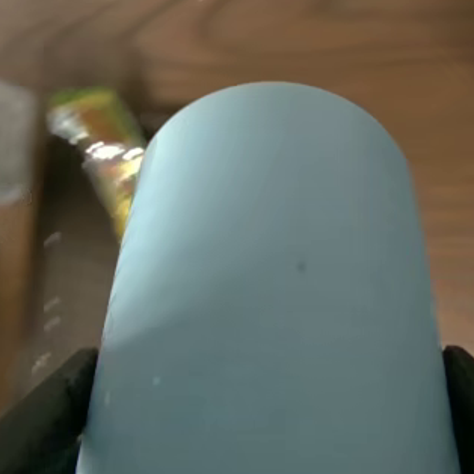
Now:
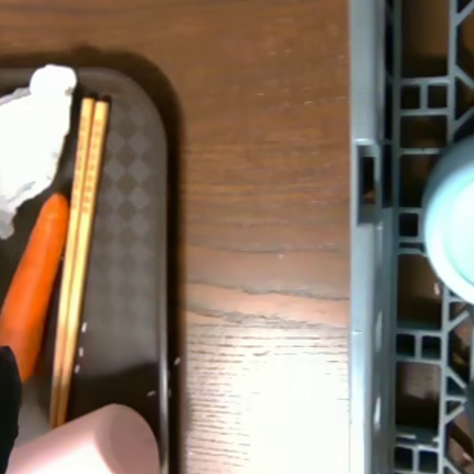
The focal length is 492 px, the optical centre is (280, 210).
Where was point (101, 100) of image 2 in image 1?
hidden
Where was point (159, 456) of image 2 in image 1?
out of view
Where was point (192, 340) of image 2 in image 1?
hidden
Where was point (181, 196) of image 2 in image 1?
hidden
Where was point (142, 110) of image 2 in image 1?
hidden
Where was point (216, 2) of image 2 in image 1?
[391, 63]
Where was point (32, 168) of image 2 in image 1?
hidden
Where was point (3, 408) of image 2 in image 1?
on the gripper
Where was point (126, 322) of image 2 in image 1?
hidden
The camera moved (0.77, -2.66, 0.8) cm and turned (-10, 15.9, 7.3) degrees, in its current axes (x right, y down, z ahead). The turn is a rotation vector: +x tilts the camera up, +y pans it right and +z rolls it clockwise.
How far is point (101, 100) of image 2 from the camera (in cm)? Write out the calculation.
Match in image 1: hidden, so can't triangulate
Estimated depth ≈ 30.6 cm
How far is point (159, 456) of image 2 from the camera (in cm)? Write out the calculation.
Match in image 1: out of view, so can't triangulate
Estimated depth ≈ 32.6 cm
